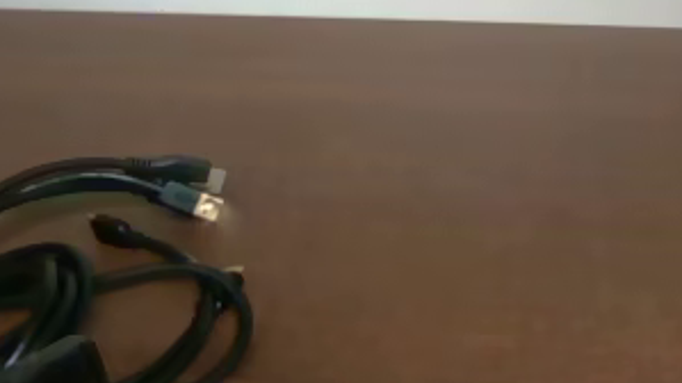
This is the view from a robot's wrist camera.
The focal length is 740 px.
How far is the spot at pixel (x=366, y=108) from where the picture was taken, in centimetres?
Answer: 50.8 cm.
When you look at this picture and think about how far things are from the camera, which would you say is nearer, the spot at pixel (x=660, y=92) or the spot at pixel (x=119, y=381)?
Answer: The spot at pixel (x=119, y=381).
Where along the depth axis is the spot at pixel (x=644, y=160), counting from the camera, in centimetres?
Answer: 41.9 cm.
